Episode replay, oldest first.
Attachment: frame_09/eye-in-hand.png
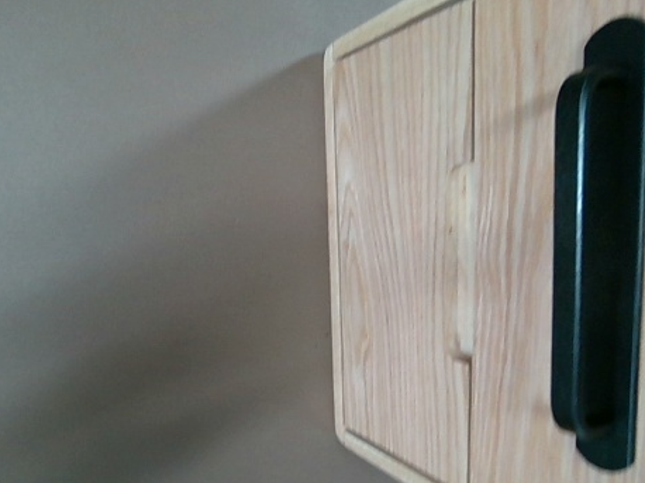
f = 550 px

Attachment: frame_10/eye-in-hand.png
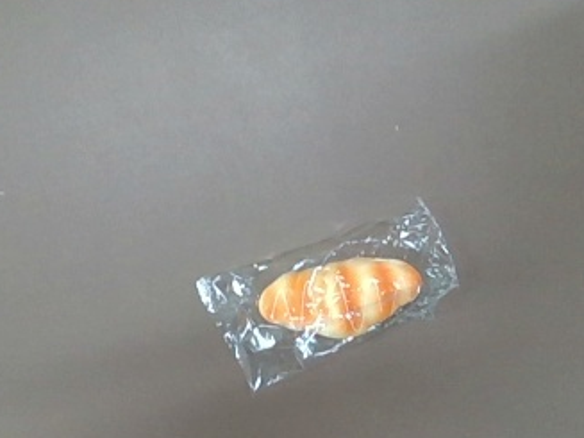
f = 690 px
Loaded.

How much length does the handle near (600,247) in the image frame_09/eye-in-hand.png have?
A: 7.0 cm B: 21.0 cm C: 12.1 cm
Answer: B
